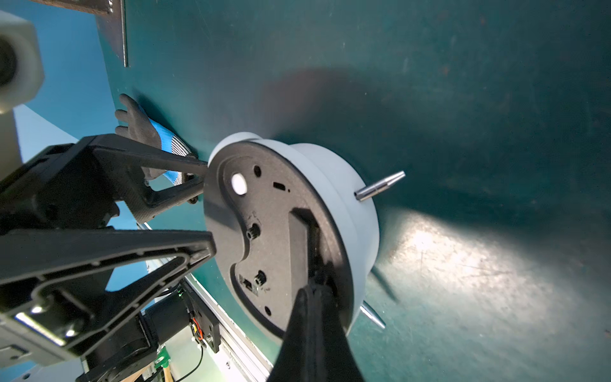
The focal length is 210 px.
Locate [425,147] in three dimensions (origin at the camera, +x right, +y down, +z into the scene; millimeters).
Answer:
(60, -16, 107)

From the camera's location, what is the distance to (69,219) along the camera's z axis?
129 mm

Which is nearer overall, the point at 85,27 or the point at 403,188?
the point at 403,188

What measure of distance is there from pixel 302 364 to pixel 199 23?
258mm

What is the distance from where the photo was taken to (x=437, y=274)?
4.62 inches

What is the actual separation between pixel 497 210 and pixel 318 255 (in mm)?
82

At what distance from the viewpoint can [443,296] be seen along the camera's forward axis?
0.386ft

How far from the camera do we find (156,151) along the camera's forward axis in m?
0.16

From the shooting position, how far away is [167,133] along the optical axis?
0.29 meters

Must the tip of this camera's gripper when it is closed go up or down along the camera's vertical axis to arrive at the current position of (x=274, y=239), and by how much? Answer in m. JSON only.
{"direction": "up", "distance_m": 0.022}

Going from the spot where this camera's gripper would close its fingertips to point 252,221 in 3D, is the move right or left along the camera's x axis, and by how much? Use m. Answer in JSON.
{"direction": "left", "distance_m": 0.031}

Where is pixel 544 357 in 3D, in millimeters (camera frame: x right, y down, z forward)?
(107, 74, 96)

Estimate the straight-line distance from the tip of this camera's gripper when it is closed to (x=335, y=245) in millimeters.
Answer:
29

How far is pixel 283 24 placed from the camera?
0.14 metres

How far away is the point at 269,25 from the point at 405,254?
0.553ft

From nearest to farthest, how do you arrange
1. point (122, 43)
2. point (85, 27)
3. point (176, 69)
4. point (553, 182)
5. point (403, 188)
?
1. point (553, 182)
2. point (403, 188)
3. point (176, 69)
4. point (122, 43)
5. point (85, 27)

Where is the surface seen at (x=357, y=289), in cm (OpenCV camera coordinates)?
(2.4, 4.5, 9.6)

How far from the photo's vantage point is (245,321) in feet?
0.92

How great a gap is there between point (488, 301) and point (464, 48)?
111 millimetres

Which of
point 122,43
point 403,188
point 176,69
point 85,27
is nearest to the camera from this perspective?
point 403,188

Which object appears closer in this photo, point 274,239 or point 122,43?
point 274,239

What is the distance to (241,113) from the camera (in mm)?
194

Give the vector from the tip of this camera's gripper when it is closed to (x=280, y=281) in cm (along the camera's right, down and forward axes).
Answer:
(-1.5, 0.1, 2.4)

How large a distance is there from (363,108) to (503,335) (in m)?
0.13

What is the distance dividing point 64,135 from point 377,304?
63.3 centimetres

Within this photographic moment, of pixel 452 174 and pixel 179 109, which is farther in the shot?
pixel 179 109

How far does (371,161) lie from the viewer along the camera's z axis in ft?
0.41
